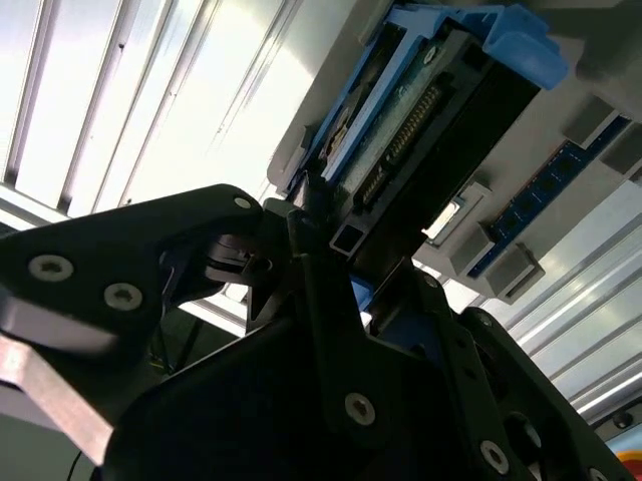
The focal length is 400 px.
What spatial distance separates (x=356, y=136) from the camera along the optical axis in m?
0.140

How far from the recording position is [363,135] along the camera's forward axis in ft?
0.456

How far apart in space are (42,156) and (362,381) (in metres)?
0.309

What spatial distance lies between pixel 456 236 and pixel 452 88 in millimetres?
200

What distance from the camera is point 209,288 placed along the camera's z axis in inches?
4.10

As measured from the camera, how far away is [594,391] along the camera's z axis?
377mm

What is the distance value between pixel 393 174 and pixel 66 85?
251 mm

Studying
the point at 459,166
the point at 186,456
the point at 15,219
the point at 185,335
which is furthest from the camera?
the point at 185,335

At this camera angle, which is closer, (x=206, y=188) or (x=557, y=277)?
(x=206, y=188)

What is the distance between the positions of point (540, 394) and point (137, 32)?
0.271 m

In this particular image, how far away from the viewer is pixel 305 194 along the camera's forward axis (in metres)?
0.140

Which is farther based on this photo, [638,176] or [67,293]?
[638,176]

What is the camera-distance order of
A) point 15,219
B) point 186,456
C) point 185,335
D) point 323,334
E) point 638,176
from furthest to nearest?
1. point 185,335
2. point 15,219
3. point 638,176
4. point 323,334
5. point 186,456

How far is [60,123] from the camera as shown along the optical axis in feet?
0.887

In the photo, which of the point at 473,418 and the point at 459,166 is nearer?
the point at 473,418

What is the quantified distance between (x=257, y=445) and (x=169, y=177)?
259mm

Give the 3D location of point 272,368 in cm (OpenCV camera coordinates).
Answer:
(-0.9, 2.4, 7.3)

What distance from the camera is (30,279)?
62 mm

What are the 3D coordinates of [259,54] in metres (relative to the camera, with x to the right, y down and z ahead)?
(-0.036, -0.112, 0.241)

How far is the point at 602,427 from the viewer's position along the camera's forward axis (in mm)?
381

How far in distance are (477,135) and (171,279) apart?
83mm

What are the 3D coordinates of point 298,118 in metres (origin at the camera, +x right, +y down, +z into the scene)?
(-0.013, -0.077, 0.255)

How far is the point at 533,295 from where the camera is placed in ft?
1.062
